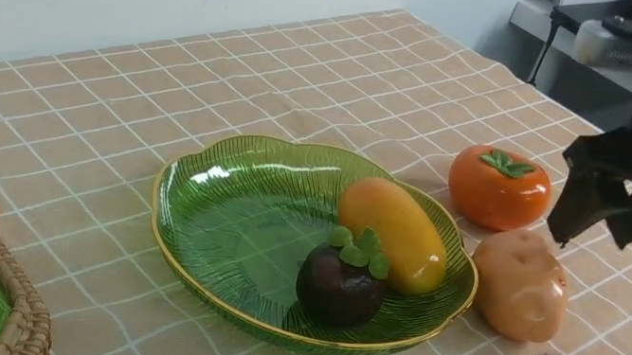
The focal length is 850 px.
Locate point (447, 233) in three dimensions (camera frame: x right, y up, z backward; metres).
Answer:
(0.102, -0.044, -0.681)

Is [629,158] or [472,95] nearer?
[629,158]

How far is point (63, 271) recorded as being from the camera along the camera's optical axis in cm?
60.8

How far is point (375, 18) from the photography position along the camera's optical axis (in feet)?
3.915

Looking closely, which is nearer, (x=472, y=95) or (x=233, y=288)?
(x=233, y=288)

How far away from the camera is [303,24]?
3.627ft

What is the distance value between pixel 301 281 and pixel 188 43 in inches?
18.16

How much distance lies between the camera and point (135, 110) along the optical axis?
0.835 meters

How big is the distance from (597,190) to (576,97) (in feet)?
2.833

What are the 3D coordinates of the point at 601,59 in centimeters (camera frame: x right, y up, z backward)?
(17.9, 7.4, -56.7)

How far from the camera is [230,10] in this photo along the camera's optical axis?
992mm

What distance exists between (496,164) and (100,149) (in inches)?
13.77

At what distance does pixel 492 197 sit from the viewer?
751 millimetres

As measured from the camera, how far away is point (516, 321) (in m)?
0.645

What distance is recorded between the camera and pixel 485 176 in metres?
0.756

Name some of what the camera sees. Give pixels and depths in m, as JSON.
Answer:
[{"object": "side shelf", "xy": [540, 23], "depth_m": 1.363}]

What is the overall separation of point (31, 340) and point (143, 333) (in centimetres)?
20.3
